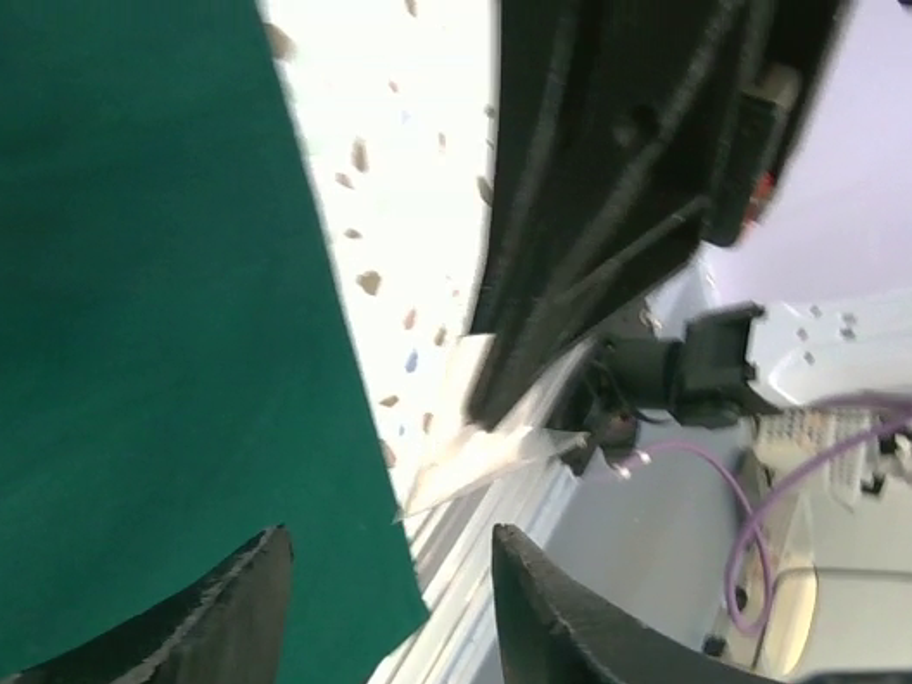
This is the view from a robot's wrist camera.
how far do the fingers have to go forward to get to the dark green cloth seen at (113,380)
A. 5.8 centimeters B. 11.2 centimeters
B. 11.2 centimeters

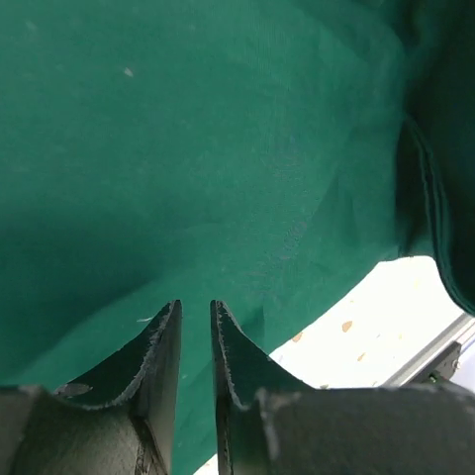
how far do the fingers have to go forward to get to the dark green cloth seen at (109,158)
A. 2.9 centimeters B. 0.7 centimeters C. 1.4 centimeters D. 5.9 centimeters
A. 2.9 centimeters

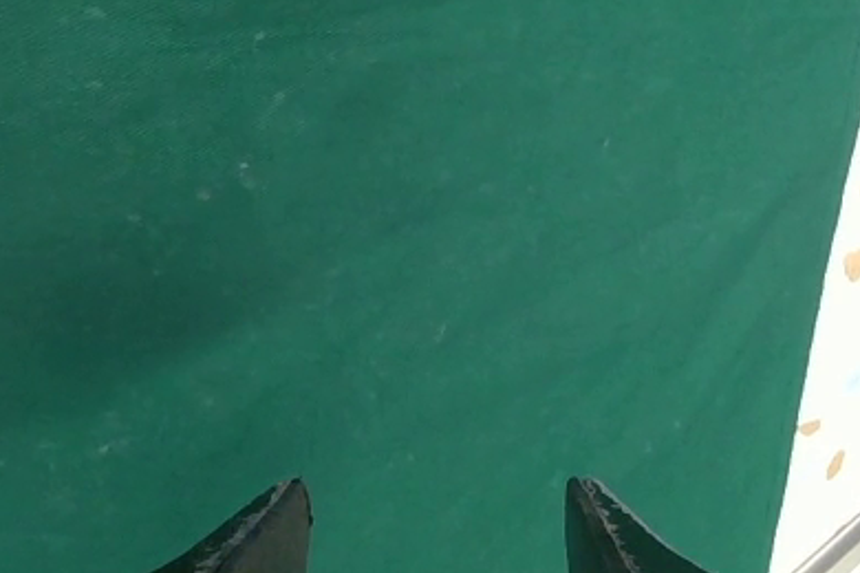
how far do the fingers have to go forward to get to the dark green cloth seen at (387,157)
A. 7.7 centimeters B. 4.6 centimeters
A. 7.7 centimeters

